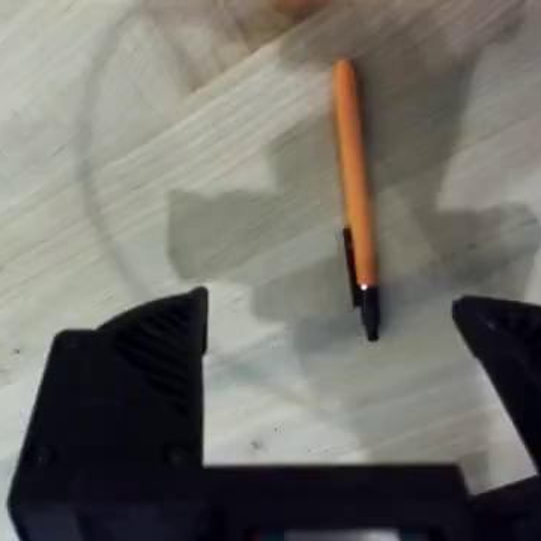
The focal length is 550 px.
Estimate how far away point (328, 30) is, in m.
0.260
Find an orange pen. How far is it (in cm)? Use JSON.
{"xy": [350, 181], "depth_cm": 27.1}
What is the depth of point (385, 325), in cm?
30.3
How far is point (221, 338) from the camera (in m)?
0.319
